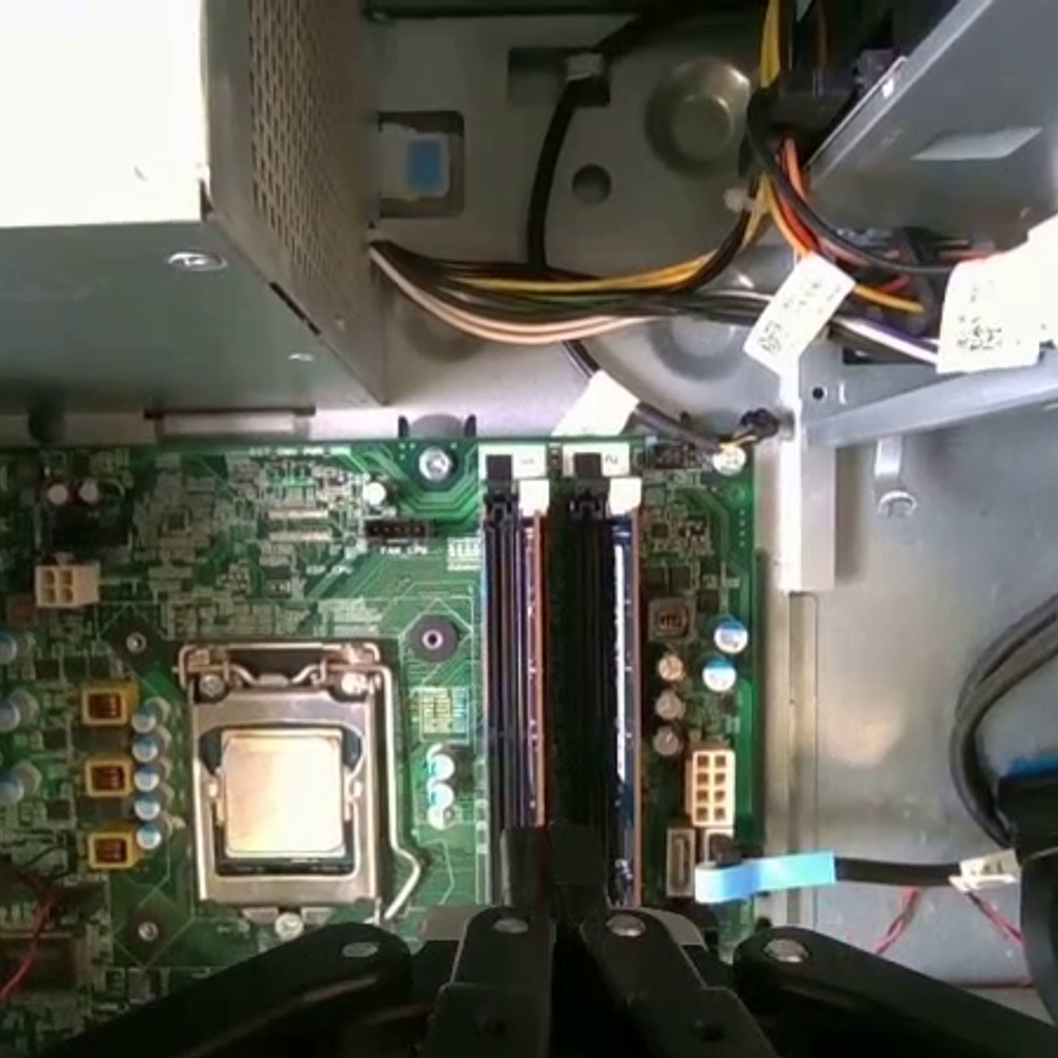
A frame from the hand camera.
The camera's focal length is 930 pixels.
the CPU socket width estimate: 0.048 m
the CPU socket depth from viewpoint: 0.231 m
